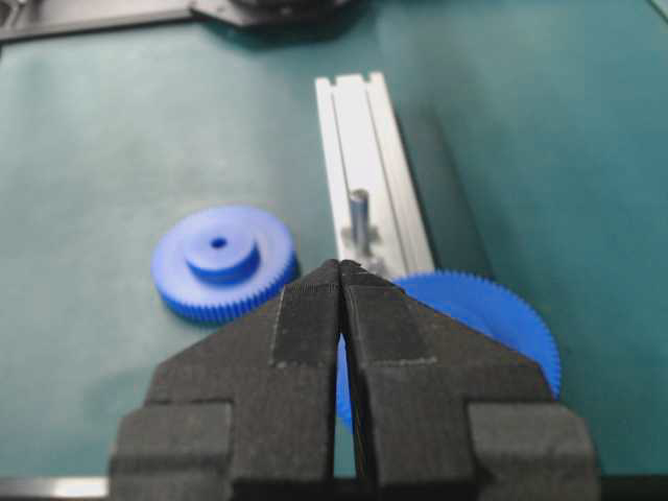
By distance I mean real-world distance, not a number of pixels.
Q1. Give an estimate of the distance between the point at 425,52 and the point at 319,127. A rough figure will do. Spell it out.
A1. One hundred forty-nine millimetres.

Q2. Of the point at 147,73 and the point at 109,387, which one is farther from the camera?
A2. The point at 147,73.

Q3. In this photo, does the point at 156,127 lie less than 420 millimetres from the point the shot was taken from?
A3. Nope.

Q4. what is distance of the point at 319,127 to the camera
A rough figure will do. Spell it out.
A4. Five hundred eighty-two millimetres.

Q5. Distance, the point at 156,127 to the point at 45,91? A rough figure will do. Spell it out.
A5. One hundred forty-six millimetres.

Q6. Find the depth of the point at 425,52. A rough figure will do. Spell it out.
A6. Six hundred fifty-one millimetres.

